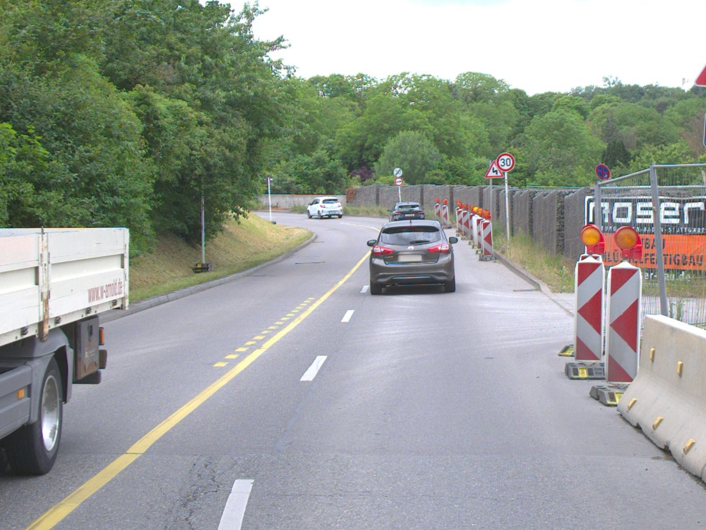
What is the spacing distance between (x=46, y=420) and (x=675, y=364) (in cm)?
499

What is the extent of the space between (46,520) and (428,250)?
23281 mm

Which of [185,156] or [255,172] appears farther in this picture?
[255,172]

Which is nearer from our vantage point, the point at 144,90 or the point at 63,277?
the point at 63,277

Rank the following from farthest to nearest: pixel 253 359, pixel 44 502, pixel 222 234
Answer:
pixel 222 234 > pixel 253 359 > pixel 44 502

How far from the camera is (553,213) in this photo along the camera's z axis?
45300 mm

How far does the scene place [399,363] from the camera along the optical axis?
57.6 feet

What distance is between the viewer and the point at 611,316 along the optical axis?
16.0 metres

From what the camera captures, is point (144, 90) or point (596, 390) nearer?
point (596, 390)

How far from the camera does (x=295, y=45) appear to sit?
4922cm

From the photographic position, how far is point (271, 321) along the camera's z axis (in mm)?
24735

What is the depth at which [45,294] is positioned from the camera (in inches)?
345

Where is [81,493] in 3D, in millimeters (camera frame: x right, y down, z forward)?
(-1590, 1328, 9175)

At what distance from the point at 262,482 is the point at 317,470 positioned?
0.53m

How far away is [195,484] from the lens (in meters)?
9.56

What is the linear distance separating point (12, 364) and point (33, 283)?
4.03ft

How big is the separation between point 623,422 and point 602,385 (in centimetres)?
284

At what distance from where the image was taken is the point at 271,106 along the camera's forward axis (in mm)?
47595

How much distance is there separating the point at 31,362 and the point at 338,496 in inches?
82.5

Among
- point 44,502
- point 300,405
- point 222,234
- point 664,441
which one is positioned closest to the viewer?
point 44,502

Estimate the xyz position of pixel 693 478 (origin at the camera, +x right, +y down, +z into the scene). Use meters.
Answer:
(2.15, 1.34, 9.83)

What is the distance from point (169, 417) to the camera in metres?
12.8

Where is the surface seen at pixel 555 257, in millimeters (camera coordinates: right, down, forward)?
(5370, -187, 41361)
